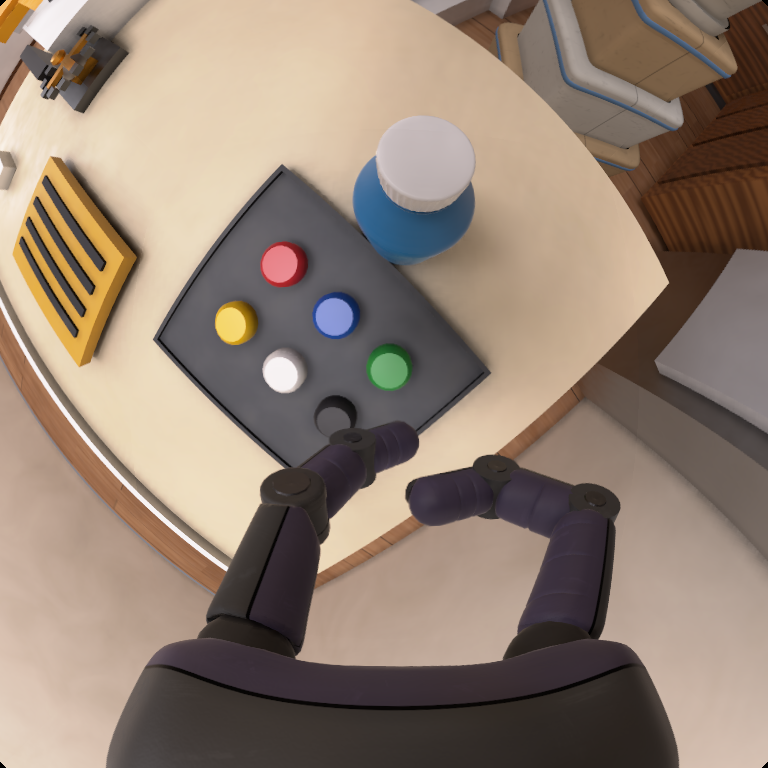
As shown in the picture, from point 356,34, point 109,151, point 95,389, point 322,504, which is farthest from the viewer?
point 95,389

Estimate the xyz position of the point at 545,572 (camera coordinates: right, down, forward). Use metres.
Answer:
(0.038, 0.044, 0.060)

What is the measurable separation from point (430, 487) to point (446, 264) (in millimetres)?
188

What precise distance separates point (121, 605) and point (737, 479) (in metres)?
2.519

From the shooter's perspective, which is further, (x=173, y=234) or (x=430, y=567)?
(x=430, y=567)

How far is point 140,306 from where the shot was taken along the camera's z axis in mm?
245

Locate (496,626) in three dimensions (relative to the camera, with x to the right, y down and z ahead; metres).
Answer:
(0.319, 0.687, 0.701)

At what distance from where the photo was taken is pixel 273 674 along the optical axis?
0.030 metres

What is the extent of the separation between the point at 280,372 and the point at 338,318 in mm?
61

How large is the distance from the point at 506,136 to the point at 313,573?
29.6 cm

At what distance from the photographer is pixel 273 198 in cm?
20.7

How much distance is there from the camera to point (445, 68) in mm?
173

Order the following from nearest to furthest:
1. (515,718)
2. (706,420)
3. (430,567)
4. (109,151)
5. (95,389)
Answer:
1. (515,718)
2. (109,151)
3. (95,389)
4. (706,420)
5. (430,567)

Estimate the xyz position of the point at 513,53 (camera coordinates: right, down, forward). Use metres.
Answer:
(0.266, -0.678, 0.377)

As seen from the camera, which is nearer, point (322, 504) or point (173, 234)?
point (322, 504)

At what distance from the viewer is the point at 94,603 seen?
97.0 cm

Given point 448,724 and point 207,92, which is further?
point 207,92

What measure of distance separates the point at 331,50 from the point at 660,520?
1.044 metres

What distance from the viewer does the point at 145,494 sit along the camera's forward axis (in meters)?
0.310

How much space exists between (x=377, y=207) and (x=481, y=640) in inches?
40.44

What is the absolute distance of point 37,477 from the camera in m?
1.107

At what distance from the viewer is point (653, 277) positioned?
0.222m

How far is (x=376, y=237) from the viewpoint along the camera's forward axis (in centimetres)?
12.5
